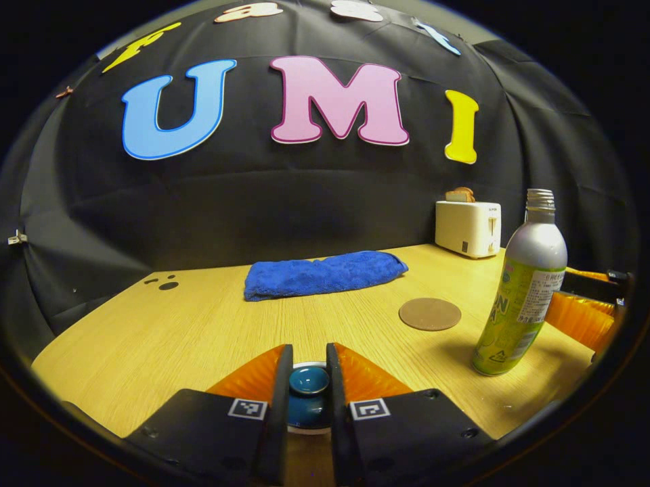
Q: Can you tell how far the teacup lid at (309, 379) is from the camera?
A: About 98 mm.
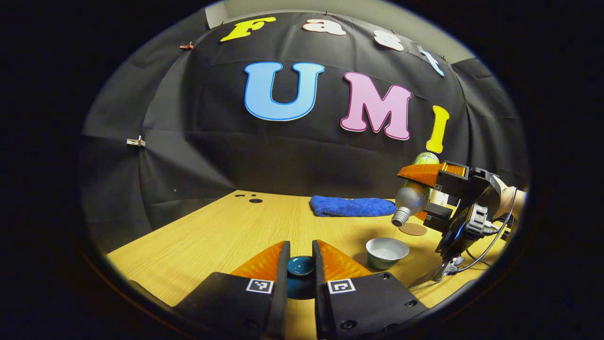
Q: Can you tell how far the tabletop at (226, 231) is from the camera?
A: About 292 mm.
